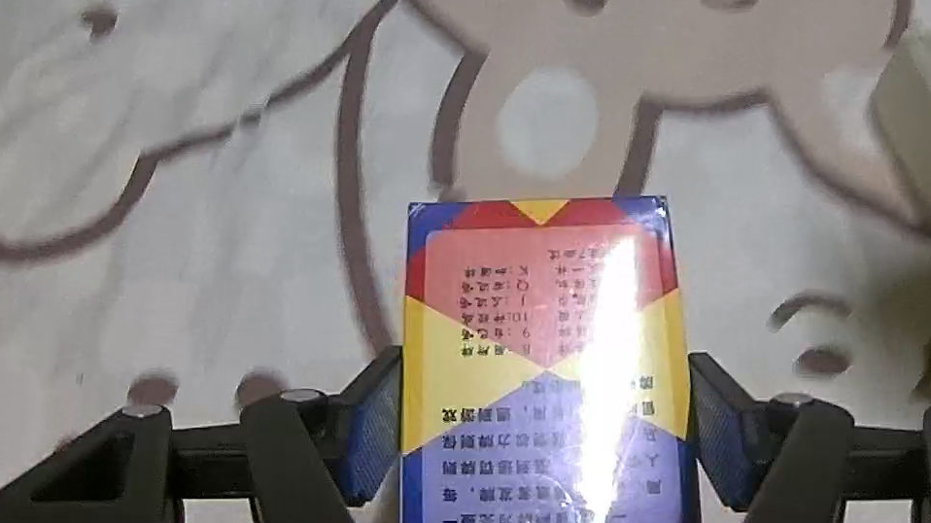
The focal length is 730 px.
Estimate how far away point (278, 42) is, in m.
0.353
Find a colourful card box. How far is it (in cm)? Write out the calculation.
Pixel: (547, 379)
Endpoints: (403, 386), (688, 379)
Apparent span = sqrt((688 - 403)^2 + (386 - 379)^2) = 285 px
True span ≈ 5.4 cm
Distance from the camera = focal length * true span / apparent span = 730 * 5.4 / 285 = 13.8 cm
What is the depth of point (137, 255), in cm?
26.7
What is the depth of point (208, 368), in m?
0.242
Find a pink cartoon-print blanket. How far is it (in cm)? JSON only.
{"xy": [148, 168], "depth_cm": 29.6}
